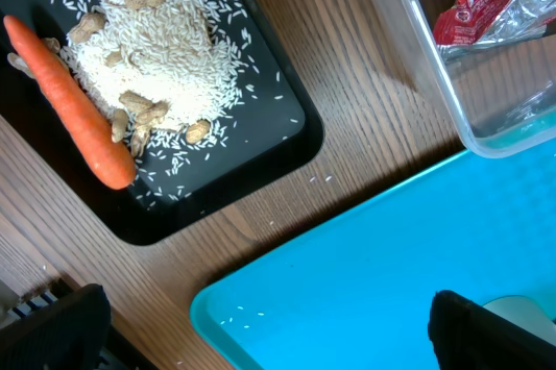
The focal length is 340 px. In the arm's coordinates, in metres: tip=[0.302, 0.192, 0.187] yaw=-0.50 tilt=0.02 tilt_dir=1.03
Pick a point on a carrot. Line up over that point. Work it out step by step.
Carrot: pixel (107, 157)
Going straight down, the gripper lands at: (269, 122)
Gap right in the picture ≈ -0.122 m
Gap up in the picture ≈ -0.022 m
Picture right, in the arm's axes = (cos(yaw), sin(yaw)) = (cos(-0.50), sin(-0.50)) = (0.878, -0.479)
Picture up, in the arm's axes = (-sin(yaw), cos(yaw)) = (0.479, 0.878)
Move = gap right · picture right + gap up · picture up = -0.122 · (0.878, -0.479) + (-0.022) · (0.479, 0.878) = (-0.118, 0.039) m
Target = tip + move = (0.302, 0.192) + (-0.118, 0.039) = (0.184, 0.231) m
Distance to move = √((-0.118)² + 0.039²) = 0.124 m
Lined up already (within 0.02 m)? 0.124 ≥ 0.02, so no
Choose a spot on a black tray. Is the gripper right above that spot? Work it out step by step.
Black tray: pixel (244, 165)
Going straight down, the gripper lands at: (269, 122)
Gap right in the picture ≈ -0.021 m
Gap up in the picture ≈ -0.037 m
Picture right, in the arm's axes = (cos(yaw), sin(yaw)) = (cos(-0.50), sin(-0.50)) = (0.878, -0.479)
Picture up, in the arm's axes = (-sin(yaw), cos(yaw)) = (0.479, 0.878)
Move = gap right · picture right + gap up · picture up = -0.021 · (0.878, -0.479) + (-0.037) · (0.479, 0.878) = (-0.036, -0.022) m
Target = tip + move = (0.302, 0.192) + (-0.036, -0.022) = (0.266, 0.170) m
Distance to move = √((-0.036)² + (-0.022)²) = 0.042 m
Lined up (within 0.02 m)? 0.042 ≥ 0.02, so no
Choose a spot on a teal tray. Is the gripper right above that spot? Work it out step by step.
Teal tray: pixel (483, 229)
Going straight down, the gripper lands at: (269, 122)
Gap right in the picture ≈ 0.199 m
Gap up in the picture ≈ -0.099 m
Picture right, in the arm's axes = (cos(yaw), sin(yaw)) = (cos(-0.50), sin(-0.50)) = (0.878, -0.479)
Picture up, in the arm's axes = (-sin(yaw), cos(yaw)) = (0.479, 0.878)
Move = gap right · picture right + gap up · picture up = 0.199 · (0.878, -0.479) + (-0.099) · (0.479, 0.878) = (0.127, -0.182) m
Target = tip + move = (0.302, 0.192) + (0.127, -0.182) = (0.429, 0.010) m
Distance to move = √(0.127² + (-0.182)²) = 0.222 m
Lined up (within 0.02 m)? 0.222 ≥ 0.02, so no
